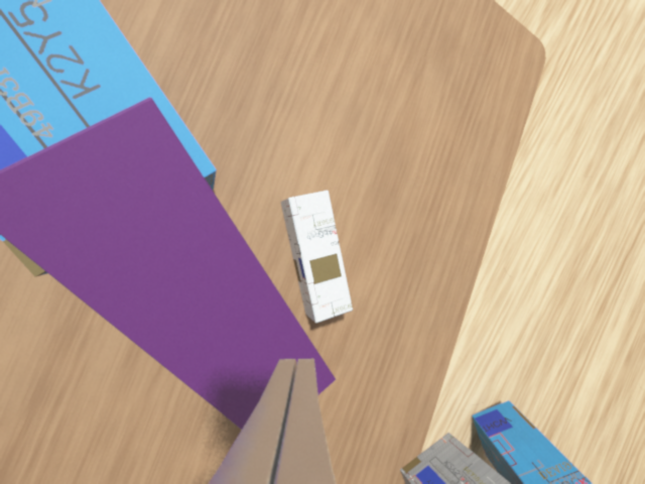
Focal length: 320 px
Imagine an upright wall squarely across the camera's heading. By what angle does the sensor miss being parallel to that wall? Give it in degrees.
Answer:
70 degrees
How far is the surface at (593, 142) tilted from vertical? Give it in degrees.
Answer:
90 degrees
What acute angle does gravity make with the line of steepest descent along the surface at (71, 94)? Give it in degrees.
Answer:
90 degrees
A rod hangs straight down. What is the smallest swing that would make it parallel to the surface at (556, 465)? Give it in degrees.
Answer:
0 degrees
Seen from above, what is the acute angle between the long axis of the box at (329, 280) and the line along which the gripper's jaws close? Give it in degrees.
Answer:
79 degrees
